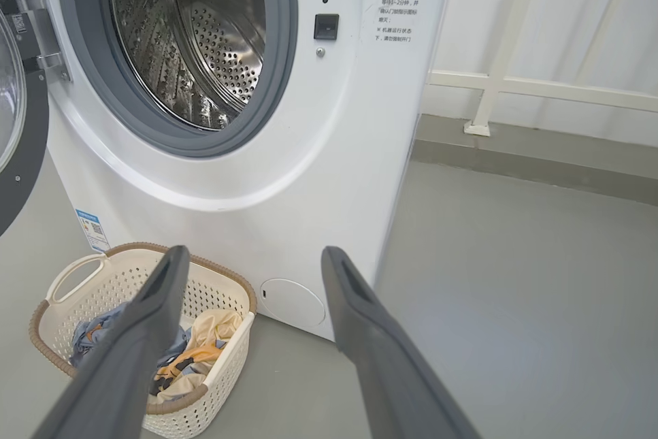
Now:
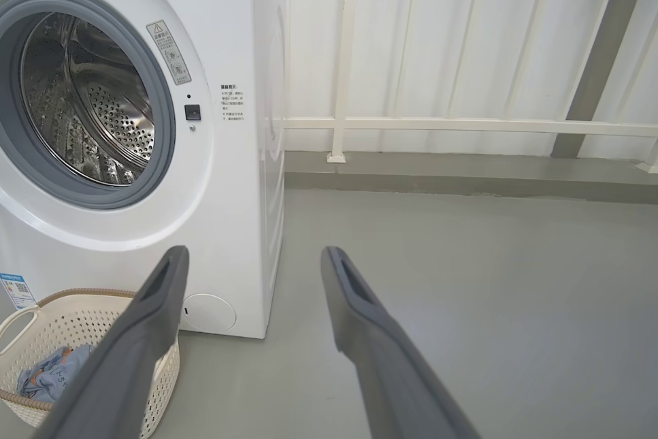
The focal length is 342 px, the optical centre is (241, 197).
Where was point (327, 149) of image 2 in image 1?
[466, 116]
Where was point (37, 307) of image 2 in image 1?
[105, 256]
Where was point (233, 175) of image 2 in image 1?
[370, 130]
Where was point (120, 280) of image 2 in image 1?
[196, 242]
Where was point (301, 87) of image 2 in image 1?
[446, 33]
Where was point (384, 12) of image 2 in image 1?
out of view
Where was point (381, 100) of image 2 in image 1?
[558, 60]
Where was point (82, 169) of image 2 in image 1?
[173, 106]
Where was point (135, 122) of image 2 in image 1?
[239, 56]
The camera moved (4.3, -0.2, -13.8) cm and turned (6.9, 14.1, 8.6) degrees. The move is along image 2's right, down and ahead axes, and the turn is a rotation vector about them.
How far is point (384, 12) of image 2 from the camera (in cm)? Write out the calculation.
Same point in image 1: out of view, so can't triangulate
Depth ≈ 109.9 cm
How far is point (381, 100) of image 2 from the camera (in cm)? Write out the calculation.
Same point in image 1: (558, 60)
Lens distortion: too large to triangulate
Depth ≈ 122.6 cm
